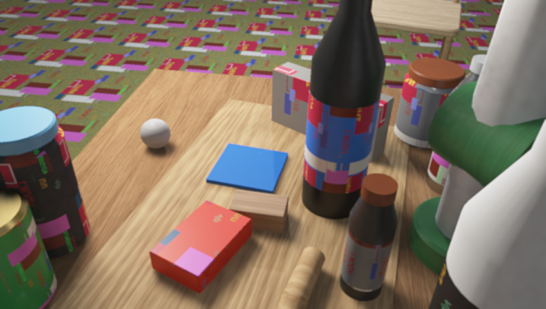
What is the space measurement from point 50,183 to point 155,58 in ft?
7.429

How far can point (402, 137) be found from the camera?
0.671m

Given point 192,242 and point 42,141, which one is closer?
point 42,141

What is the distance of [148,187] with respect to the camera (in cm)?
58.1

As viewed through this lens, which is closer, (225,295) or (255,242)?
(225,295)

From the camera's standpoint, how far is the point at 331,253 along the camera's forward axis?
1.610ft

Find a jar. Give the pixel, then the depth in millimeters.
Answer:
(43,176), 421 millimeters

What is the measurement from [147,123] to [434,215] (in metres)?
0.400

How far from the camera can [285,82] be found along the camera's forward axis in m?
0.670

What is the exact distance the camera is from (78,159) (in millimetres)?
630

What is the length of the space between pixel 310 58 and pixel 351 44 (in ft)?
7.334

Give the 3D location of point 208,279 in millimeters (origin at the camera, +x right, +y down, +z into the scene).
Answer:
(-64, 125, 449)

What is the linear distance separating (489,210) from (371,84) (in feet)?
0.720

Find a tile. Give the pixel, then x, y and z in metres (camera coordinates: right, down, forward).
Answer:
[248,168], at (-0.033, 0.020, 0.605)

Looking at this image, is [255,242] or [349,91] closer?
[349,91]

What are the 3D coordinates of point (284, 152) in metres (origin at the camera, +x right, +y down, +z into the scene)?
(0.016, -0.003, 0.641)

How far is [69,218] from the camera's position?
463 mm

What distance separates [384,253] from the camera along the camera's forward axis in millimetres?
405

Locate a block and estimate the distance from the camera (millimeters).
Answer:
(261,209), 509 millimeters

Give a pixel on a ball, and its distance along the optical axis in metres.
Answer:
(155, 133), 0.629 metres

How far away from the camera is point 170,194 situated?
0.567 m
